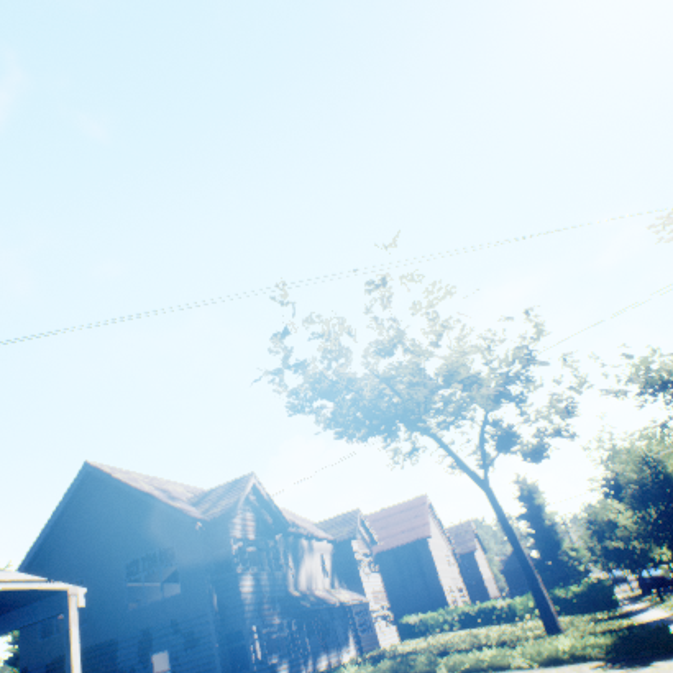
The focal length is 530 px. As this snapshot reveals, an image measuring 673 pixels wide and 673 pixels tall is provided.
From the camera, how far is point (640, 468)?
20.1m

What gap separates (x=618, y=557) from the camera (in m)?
37.9

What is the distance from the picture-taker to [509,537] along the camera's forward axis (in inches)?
1060

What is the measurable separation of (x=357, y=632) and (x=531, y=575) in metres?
11.7

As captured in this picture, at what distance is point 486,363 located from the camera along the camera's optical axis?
34.5 m

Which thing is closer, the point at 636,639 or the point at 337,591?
the point at 636,639

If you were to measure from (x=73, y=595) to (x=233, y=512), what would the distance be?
1079cm

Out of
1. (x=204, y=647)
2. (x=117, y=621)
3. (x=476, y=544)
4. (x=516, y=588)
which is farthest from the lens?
(x=476, y=544)

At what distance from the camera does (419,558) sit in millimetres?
43801

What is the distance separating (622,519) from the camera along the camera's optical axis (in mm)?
19884

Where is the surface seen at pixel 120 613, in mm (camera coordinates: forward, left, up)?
(20434, 9064, -11670)

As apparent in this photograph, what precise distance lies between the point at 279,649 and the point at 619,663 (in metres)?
12.8

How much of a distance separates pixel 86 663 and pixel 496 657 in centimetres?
1628

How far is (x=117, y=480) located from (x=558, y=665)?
18.3 meters

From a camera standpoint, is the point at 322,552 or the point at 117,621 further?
the point at 322,552

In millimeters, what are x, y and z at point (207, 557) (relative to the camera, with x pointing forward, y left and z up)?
(20463, 5329, -9164)

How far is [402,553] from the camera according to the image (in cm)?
4441

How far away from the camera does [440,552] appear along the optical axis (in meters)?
47.4

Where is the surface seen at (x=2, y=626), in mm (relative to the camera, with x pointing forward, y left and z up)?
(10441, 7290, -6357)

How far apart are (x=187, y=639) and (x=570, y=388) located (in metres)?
25.1

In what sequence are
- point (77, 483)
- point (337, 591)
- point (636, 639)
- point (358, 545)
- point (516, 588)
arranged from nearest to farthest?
point (636, 639), point (77, 483), point (337, 591), point (358, 545), point (516, 588)

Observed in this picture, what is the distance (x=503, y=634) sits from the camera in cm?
2670

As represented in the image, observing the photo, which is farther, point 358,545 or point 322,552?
point 358,545
